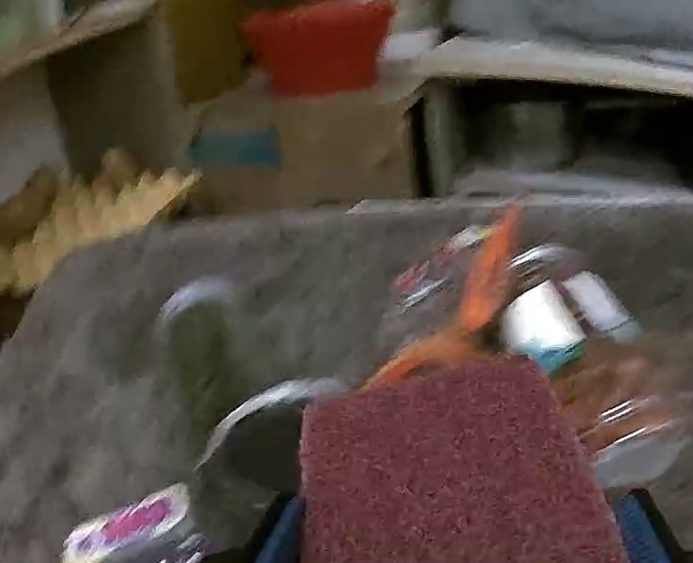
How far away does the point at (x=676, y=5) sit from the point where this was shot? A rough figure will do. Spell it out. six hundred forty-nine millimetres
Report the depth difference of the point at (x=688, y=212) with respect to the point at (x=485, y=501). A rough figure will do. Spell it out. three hundred eighteen millimetres
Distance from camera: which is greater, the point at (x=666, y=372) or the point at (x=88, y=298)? the point at (x=88, y=298)
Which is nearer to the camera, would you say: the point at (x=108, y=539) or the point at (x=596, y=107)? the point at (x=108, y=539)
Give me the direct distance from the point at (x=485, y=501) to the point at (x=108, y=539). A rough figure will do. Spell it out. two hundred nineteen millimetres
